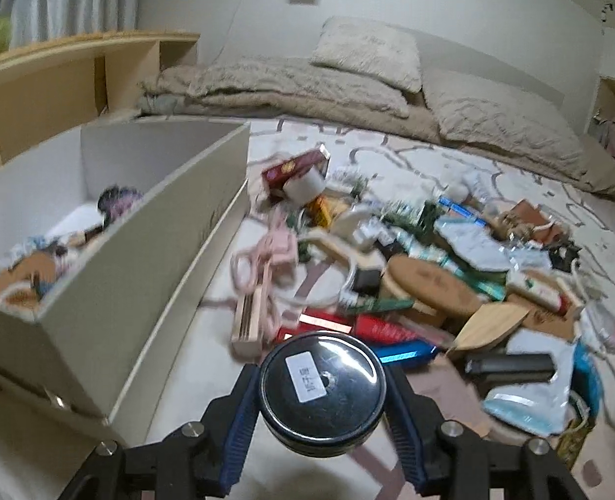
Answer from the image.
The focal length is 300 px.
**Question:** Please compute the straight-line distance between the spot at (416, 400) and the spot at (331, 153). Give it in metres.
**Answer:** ~0.569 metres.

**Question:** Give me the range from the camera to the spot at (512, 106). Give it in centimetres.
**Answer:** ~82.1 centimetres.

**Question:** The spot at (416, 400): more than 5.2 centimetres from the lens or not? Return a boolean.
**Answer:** True

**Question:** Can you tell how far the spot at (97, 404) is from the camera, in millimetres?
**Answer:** ~97 millimetres.

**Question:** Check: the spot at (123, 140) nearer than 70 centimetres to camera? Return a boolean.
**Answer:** True

